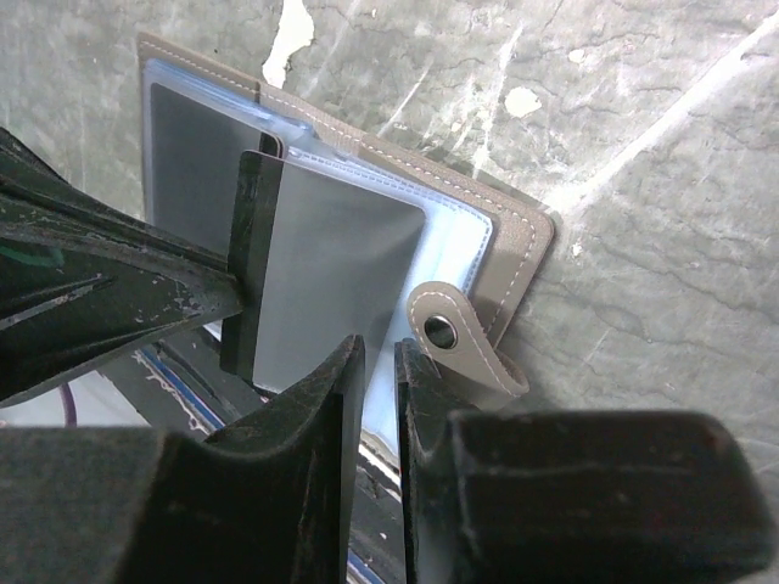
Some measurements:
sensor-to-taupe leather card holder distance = 0.122 m
